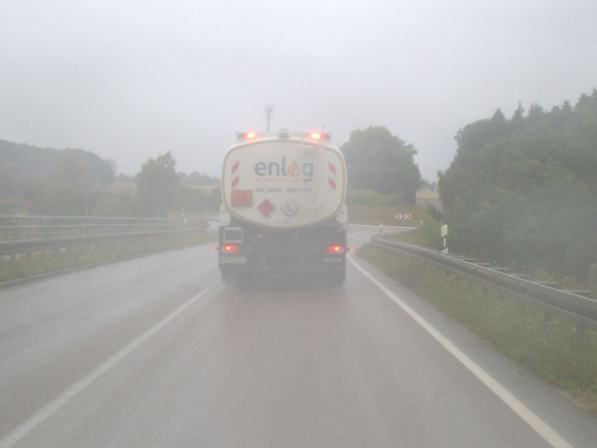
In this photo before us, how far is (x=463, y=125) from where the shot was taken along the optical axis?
26.1m

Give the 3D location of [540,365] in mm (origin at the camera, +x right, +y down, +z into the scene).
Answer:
(2381, 1380, 13795)

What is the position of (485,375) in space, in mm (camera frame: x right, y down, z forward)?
(1771, 1419, 13300)

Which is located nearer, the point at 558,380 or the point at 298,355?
the point at 558,380

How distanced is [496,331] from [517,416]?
5.89 m

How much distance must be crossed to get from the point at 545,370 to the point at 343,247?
523 inches

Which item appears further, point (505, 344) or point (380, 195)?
point (380, 195)

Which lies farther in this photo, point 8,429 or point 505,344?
point 505,344

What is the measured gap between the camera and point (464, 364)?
14.1 m

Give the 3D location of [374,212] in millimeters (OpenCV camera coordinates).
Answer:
(1425, -215, 26315)

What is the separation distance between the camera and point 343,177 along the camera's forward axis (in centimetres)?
2641

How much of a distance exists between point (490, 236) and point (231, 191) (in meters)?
23.5

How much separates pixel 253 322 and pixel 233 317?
368 mm

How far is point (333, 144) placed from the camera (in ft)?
86.6

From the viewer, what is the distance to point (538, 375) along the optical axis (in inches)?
496

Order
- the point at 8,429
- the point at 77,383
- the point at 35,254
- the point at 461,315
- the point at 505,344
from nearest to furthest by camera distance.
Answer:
the point at 8,429
the point at 77,383
the point at 505,344
the point at 461,315
the point at 35,254

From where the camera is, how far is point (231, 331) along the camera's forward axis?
26.3 meters

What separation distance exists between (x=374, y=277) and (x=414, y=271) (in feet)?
14.8

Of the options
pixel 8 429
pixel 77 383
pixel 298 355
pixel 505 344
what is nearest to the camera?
pixel 8 429

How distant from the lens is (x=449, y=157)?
25905 millimetres

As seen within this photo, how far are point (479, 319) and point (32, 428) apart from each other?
35.3 ft

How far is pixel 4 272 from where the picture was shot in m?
27.3

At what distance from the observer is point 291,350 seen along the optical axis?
2629 cm
